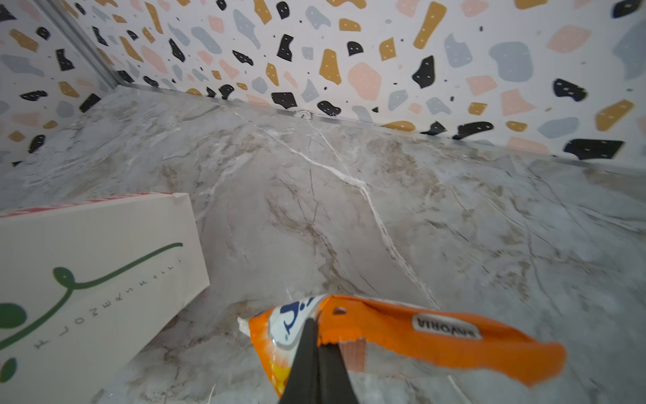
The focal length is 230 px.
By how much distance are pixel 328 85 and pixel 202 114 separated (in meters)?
0.277

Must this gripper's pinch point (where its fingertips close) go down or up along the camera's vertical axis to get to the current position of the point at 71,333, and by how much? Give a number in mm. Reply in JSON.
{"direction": "down", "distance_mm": 26}

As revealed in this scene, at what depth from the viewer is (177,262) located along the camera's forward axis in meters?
0.235

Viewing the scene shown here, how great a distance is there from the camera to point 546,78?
0.281 m

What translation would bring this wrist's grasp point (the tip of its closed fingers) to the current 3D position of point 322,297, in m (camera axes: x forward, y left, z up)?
(0.006, -0.003, 0.010)

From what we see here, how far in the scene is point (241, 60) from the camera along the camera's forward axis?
17.34 inches

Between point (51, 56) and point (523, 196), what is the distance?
971 mm

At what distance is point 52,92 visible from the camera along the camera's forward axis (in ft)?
1.771

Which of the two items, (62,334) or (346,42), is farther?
(346,42)

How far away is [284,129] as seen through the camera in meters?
0.427

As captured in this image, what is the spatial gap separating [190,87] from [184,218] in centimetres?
43.5

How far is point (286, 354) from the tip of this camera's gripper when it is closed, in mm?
20

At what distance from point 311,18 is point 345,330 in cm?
39.4

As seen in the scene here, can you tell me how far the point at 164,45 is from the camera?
482 millimetres

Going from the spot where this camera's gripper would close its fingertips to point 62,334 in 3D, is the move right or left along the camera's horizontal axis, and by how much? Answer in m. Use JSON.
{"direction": "left", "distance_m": 0.151}

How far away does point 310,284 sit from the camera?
268 millimetres

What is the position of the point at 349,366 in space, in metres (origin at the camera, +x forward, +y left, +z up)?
(0.110, -0.015, -0.075)

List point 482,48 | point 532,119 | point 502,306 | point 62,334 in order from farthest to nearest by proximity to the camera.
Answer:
point 532,119 > point 482,48 > point 502,306 > point 62,334

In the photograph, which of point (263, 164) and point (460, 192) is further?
point (263, 164)

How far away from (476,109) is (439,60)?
9.3cm

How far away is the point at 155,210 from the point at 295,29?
0.321 m

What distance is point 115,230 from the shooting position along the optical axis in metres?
0.177

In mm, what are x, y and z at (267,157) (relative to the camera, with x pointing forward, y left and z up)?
(392, 88, 71)

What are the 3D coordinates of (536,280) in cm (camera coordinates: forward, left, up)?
(24.2, -23.5, -7.9)

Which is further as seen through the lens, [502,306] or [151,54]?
[151,54]

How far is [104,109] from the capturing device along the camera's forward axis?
0.543m

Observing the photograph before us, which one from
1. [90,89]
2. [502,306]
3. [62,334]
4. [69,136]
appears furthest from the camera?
[90,89]
